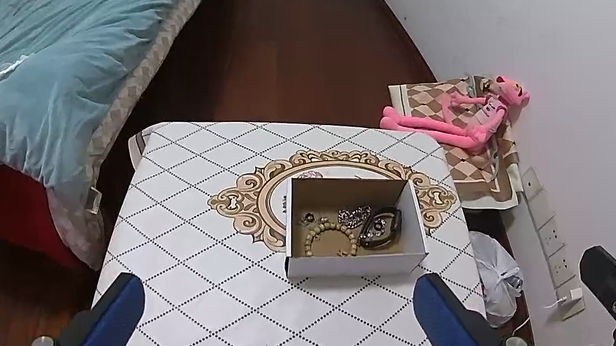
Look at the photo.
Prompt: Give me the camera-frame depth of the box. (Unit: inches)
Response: 18.9

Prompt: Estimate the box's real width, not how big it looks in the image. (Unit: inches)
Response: 5.4

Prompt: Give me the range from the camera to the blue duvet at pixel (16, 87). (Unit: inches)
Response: 17.9

